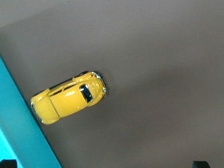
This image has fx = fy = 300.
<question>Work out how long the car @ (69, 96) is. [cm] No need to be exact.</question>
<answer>10 centimetres</answer>
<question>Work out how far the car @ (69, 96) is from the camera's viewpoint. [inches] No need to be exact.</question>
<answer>16 inches</answer>
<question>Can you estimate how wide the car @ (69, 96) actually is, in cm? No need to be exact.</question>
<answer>4 centimetres</answer>
